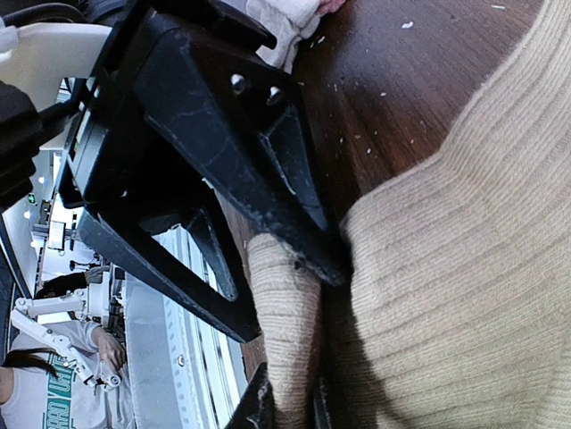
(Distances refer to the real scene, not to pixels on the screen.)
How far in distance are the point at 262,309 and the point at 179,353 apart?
0.184 metres

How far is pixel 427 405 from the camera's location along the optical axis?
0.063 metres

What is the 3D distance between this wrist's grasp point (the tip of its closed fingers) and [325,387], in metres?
0.023

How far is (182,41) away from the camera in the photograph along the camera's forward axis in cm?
6.2

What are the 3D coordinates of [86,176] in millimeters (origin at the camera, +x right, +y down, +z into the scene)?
(-68, -12, 86)

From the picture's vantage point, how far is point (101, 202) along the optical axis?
0.312ft

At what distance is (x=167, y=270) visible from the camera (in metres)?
0.096

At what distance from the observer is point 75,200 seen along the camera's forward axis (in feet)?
0.350

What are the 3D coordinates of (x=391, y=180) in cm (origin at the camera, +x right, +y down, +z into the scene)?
(3.0, -0.9, 8.5)

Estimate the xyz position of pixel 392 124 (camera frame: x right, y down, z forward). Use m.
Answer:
(0.033, -0.028, 0.090)

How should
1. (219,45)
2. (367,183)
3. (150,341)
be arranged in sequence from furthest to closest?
1. (150,341)
2. (367,183)
3. (219,45)

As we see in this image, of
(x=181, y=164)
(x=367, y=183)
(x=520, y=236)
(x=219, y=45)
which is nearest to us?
(x=520, y=236)

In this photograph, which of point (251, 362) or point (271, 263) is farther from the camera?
point (251, 362)

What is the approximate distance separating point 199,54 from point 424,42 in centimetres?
7.0

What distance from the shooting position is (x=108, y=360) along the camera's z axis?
0.744 meters

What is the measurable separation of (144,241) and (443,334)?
0.097m

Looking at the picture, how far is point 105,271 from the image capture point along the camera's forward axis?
0.840m

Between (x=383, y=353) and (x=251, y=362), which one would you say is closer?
(x=383, y=353)

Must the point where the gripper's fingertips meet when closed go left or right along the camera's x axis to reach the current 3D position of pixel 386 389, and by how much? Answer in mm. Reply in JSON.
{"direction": "right", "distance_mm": 26}

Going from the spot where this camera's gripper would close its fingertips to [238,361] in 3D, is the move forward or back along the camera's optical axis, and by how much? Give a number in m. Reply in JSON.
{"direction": "forward", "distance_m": 0.060}

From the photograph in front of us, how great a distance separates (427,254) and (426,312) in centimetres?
1.5

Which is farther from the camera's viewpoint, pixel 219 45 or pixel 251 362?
pixel 251 362

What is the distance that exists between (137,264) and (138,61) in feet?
0.215

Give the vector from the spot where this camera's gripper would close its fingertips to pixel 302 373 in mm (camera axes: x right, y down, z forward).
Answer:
(2, -14, -23)

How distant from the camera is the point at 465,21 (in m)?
0.068

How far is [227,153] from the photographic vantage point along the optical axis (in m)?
0.070

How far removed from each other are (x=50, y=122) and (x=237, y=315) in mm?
99
